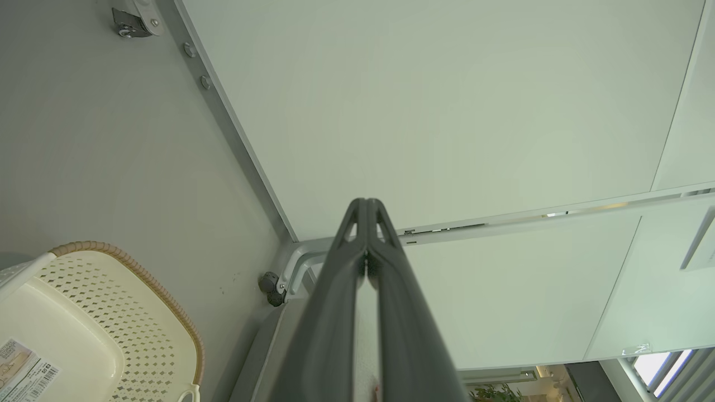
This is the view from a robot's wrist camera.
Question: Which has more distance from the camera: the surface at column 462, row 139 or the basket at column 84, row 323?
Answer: surface at column 462, row 139

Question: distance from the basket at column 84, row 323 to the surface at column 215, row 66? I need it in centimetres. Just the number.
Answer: 59

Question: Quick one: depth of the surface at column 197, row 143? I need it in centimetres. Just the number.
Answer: 70

